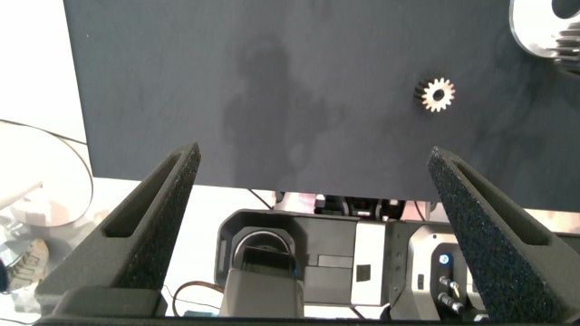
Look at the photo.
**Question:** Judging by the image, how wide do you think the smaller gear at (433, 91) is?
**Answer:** Roughly 4 centimetres

